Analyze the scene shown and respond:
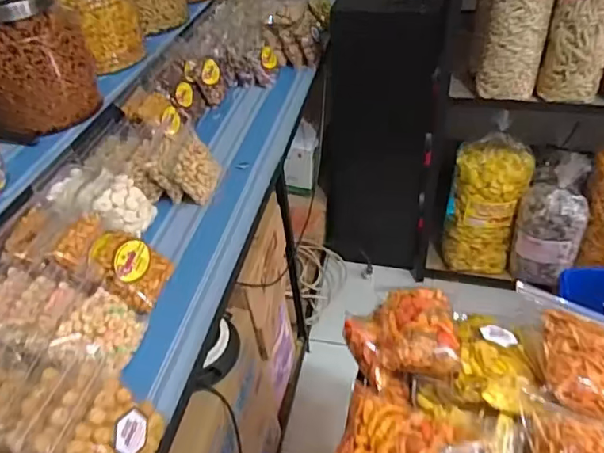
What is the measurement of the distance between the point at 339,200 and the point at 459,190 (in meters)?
0.446

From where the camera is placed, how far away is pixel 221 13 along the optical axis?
1832 millimetres

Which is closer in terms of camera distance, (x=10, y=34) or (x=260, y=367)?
(x=10, y=34)

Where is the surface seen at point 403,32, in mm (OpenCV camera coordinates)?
(313, -595, 1599)

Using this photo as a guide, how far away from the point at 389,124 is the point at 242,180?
0.760 meters

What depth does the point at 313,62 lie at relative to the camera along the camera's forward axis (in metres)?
1.698

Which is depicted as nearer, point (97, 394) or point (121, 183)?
point (97, 394)

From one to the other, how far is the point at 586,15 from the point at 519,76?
20.3 cm

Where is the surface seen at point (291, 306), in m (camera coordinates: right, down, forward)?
(-0.033, 0.243, 1.588)

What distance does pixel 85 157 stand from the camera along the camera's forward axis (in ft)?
3.826

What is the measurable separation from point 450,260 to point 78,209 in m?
1.347

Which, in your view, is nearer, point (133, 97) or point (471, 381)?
point (471, 381)

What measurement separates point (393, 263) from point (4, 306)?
1.461 metres

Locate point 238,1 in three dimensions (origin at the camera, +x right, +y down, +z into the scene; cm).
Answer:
(-23.3, -82.1, 190.2)

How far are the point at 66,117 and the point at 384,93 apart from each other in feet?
3.299

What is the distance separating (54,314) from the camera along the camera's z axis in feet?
2.685

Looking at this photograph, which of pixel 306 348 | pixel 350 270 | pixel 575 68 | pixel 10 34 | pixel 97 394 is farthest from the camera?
pixel 350 270

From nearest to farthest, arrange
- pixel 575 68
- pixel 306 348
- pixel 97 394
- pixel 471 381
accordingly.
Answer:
pixel 97 394
pixel 471 381
pixel 575 68
pixel 306 348

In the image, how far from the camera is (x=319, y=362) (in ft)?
5.996

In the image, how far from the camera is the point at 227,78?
5.371 feet

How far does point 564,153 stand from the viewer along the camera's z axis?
1643 mm

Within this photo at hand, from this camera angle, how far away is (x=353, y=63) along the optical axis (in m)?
1.701

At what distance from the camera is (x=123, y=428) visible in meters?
0.674
